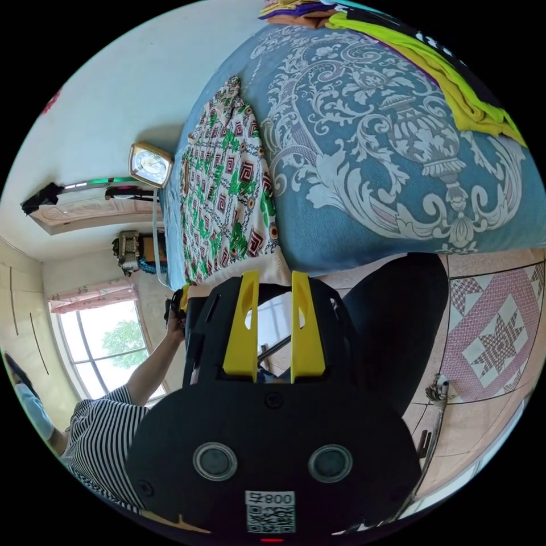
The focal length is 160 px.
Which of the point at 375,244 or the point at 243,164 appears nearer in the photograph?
the point at 375,244

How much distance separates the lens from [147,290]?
9.453ft

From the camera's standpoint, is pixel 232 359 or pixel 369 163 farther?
pixel 369 163

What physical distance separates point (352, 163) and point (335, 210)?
0.063 meters

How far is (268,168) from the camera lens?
24.9 cm

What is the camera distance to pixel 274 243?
245 millimetres

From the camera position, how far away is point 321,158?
174 millimetres

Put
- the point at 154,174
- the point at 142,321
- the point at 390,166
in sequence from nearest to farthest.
the point at 390,166 < the point at 154,174 < the point at 142,321

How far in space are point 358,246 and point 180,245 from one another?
3.067 feet

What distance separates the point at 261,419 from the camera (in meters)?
0.039

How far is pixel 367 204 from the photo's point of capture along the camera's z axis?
145 millimetres

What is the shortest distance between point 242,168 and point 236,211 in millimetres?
98

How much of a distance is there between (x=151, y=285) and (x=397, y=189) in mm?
4100

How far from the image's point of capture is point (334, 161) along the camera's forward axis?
161 millimetres

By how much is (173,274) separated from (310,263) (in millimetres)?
1206

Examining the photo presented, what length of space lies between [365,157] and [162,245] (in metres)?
3.336

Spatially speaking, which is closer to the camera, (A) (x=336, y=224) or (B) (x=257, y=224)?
(A) (x=336, y=224)

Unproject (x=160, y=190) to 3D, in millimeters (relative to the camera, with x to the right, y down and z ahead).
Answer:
(-1148, -870, 1211)

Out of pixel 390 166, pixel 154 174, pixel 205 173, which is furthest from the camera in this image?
pixel 154 174

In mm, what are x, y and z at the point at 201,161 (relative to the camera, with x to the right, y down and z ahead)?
(-288, -452, 486)

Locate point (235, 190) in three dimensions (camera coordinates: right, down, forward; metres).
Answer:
(-0.091, -0.196, 0.325)

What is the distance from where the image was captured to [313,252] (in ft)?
0.722

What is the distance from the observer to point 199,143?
1.616 ft
